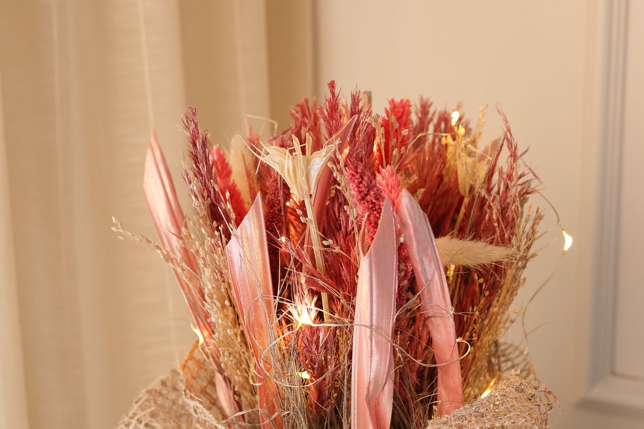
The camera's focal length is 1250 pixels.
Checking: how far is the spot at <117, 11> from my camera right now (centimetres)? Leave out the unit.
68.5
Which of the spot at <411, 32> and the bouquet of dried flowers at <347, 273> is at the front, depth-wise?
bouquet of dried flowers at <347, 273>
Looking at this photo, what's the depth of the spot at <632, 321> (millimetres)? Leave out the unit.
695
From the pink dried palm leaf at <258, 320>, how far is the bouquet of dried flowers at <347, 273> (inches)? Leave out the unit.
1.7
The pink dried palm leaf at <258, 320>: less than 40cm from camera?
No.
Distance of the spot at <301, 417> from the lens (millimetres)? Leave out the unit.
507
